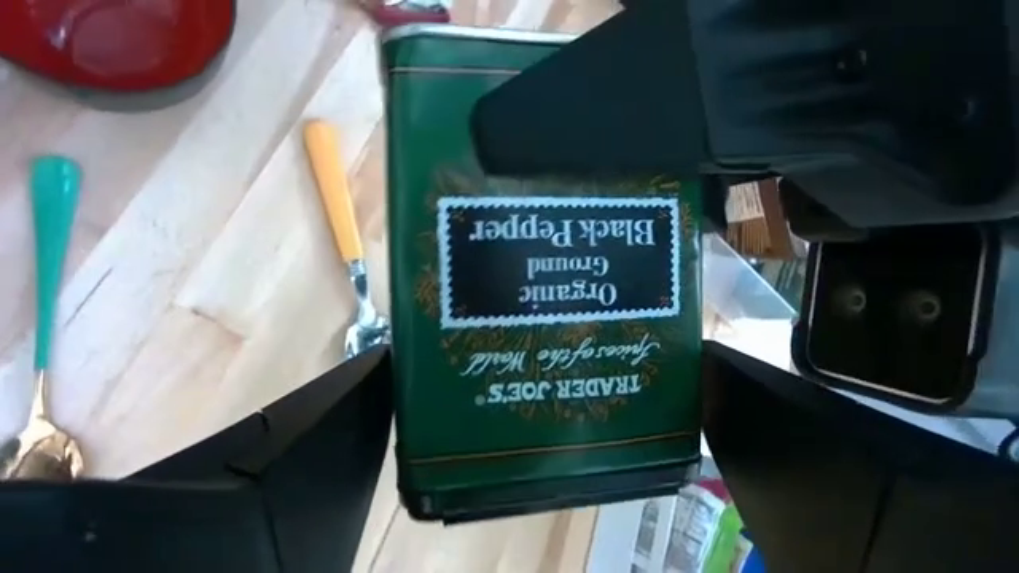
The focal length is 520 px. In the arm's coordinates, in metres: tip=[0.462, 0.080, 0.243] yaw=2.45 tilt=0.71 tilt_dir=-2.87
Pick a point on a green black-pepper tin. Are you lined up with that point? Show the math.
Green black-pepper tin: at (538, 272)
Going straight down, the gripper lands at: (556, 372)
Error right in the image: about -0.016 m
Error up in the image: about 0.016 m
Image right, in the arm's axes = (cos(yaw), sin(yaw)) = (cos(2.45), sin(2.45)) = (-0.770, 0.638)
Image up, in the arm's axes = (-sin(yaw), cos(yaw)) = (-0.638, -0.770)
Move = error right * image right + error up * image up = -0.016 * (-0.770, 0.638) + 0.016 * (-0.638, -0.770) = (0.002, -0.023) m
Target = tip + move = (0.462, 0.080) + (0.002, -0.023) = (0.464, 0.057) m
Distance to move = sqrt(0.002^2 + (-0.023)^2) = 0.023 m
Lined up (within 0.02 m)? 0.023 >= 0.02, so no
